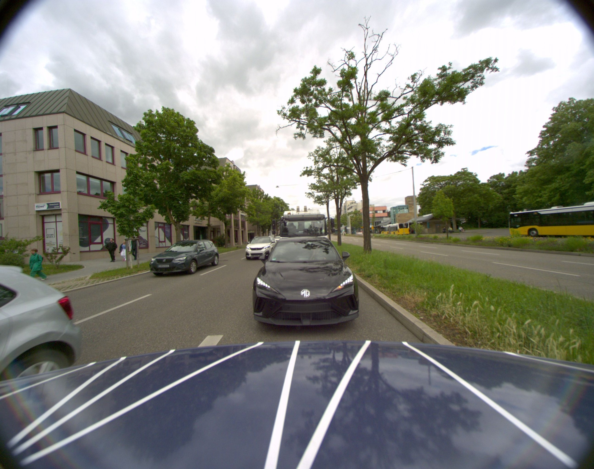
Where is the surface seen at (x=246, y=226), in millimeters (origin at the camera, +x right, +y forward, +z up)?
(-11138, 44672, 2312)

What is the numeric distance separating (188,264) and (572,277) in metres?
13.8

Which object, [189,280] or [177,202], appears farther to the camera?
[177,202]

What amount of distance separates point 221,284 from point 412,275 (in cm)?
647

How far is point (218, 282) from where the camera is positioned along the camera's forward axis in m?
7.87

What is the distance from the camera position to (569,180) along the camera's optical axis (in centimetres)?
2209

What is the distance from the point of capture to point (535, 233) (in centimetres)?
2198

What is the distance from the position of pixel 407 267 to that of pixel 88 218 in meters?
23.2

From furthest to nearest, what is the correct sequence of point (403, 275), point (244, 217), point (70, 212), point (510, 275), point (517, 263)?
point (244, 217) → point (70, 212) → point (517, 263) → point (510, 275) → point (403, 275)

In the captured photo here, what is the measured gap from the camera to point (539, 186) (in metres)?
24.6

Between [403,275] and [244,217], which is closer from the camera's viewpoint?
[403,275]

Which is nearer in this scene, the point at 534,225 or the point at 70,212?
the point at 70,212

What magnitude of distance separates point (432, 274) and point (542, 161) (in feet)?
109

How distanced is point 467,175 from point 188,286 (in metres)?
49.4

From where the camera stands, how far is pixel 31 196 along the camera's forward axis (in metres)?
15.6

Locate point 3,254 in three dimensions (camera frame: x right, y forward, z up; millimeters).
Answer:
(-16743, 11840, -981)

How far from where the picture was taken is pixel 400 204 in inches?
2587

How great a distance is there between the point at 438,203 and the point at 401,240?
33.0ft

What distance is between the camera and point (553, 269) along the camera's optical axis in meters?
8.07

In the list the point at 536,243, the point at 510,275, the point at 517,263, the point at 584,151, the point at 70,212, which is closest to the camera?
the point at 510,275

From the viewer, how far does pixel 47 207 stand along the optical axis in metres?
15.5

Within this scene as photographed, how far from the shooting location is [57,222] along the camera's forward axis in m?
15.9

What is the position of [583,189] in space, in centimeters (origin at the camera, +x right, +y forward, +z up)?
(3013, 2203, 505)
